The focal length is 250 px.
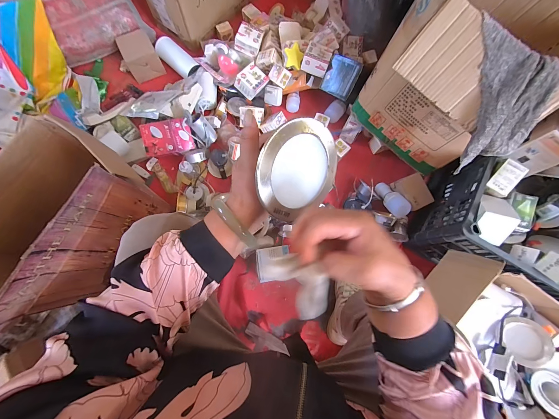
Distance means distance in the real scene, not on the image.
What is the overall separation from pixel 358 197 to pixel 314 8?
762mm

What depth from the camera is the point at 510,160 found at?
1.961 ft

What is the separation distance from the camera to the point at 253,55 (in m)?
0.88

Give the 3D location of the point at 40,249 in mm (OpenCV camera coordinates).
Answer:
(-360, 60, 373)

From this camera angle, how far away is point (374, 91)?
685mm

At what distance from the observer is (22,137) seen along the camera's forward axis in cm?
49.6

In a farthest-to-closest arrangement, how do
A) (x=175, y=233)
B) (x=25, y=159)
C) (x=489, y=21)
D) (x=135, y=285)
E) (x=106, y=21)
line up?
(x=106, y=21) → (x=25, y=159) → (x=489, y=21) → (x=175, y=233) → (x=135, y=285)

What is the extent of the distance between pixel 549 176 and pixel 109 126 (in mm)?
1328

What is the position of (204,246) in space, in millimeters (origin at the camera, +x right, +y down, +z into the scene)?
(-88, 43, 288)

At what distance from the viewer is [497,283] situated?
0.61 meters

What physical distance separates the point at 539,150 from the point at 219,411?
0.81m

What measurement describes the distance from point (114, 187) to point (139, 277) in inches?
11.93

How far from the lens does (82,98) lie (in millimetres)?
811

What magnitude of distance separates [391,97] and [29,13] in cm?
110.6

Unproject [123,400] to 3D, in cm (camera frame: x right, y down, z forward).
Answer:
(-12.0, 14.7, 19.0)

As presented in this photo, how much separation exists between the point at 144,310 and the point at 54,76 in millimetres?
1023

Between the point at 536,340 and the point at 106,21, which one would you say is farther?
the point at 106,21

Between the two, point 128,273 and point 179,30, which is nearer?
point 128,273

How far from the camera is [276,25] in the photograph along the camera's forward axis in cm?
90.5

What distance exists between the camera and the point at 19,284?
0.37 m

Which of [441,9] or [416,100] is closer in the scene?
[441,9]

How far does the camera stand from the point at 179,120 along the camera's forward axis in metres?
0.81

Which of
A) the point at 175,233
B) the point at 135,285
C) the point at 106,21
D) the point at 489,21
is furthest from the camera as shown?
the point at 106,21
